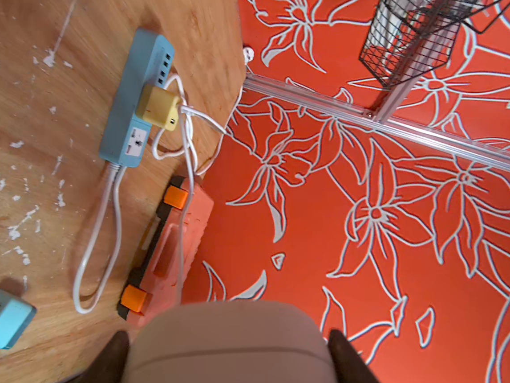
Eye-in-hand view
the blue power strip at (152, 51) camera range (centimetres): 36.1
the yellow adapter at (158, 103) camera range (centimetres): 35.6
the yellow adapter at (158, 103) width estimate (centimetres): 4.9
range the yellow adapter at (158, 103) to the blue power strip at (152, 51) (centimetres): 6.0
